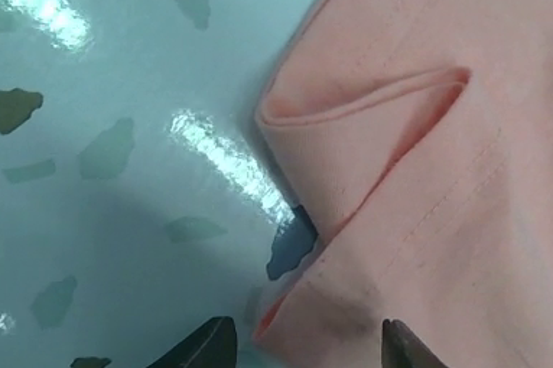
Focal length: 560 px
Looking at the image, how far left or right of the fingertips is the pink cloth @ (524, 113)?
Estimate: 69 millimeters right.
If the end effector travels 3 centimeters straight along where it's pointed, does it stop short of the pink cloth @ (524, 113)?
Yes.
